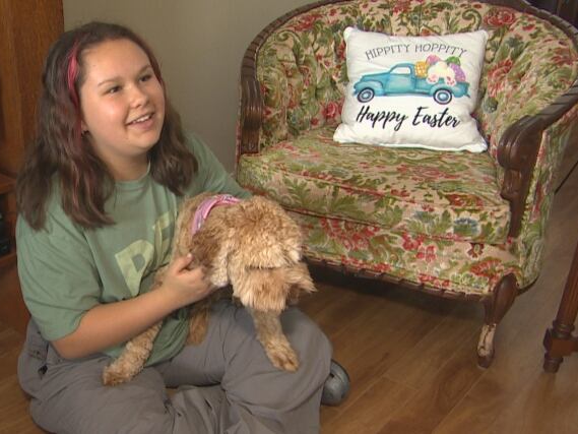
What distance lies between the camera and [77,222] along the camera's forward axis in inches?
50.0

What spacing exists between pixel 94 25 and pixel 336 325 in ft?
3.78

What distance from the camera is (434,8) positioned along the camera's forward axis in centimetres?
232

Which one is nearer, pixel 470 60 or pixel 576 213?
pixel 470 60

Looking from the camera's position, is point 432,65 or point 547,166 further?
point 432,65

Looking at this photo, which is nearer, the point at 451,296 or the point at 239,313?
the point at 239,313

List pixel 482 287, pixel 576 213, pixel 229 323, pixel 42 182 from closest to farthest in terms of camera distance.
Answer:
pixel 42 182, pixel 229 323, pixel 482 287, pixel 576 213

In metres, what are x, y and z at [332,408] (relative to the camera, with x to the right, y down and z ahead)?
(0.11, 0.48, 1.68)

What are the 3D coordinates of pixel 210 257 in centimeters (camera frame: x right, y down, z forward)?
(-14, 7, 118)

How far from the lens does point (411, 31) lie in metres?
2.33

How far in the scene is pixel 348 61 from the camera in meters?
2.24

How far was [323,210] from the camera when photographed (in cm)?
190

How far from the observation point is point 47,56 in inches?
50.6

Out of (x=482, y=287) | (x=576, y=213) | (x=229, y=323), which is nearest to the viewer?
(x=229, y=323)

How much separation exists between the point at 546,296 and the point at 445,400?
70cm

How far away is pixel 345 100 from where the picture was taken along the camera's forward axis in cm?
223

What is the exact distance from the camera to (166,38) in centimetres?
229

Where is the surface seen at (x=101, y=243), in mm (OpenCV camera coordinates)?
(-379, 53, 1330)

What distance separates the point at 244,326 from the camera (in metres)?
1.54

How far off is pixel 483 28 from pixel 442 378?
1.16 meters

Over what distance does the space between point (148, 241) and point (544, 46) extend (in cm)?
139

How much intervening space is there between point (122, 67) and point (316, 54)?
45.9 inches

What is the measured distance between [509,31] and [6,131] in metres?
1.58
